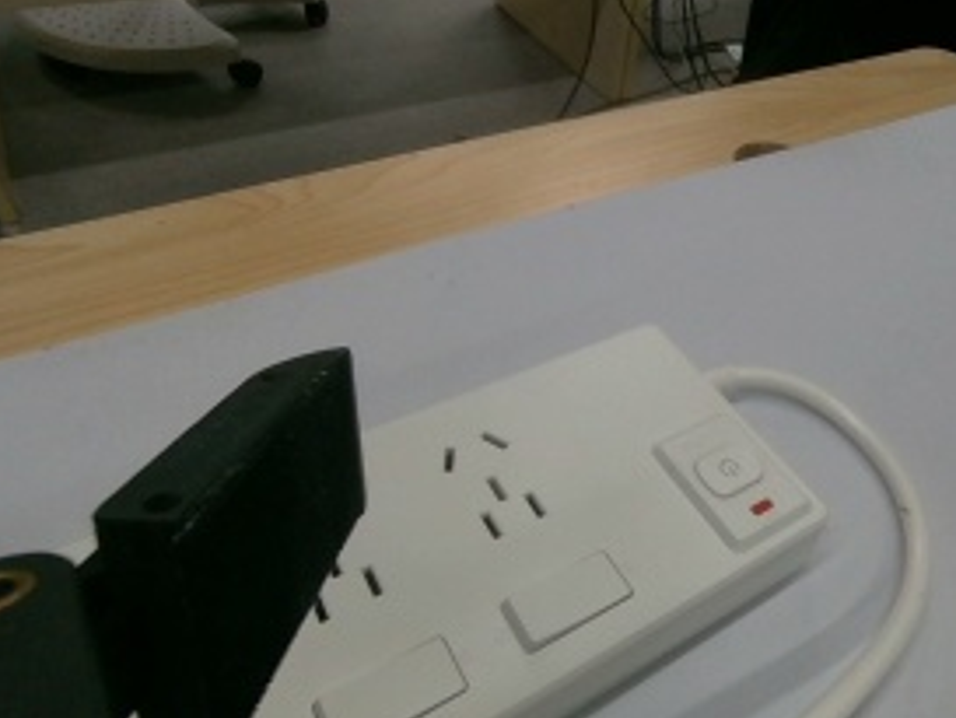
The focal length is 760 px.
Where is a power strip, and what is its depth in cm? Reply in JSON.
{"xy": [590, 513], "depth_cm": 19.8}
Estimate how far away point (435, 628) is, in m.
0.172
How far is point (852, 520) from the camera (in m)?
0.234
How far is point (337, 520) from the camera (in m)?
0.092
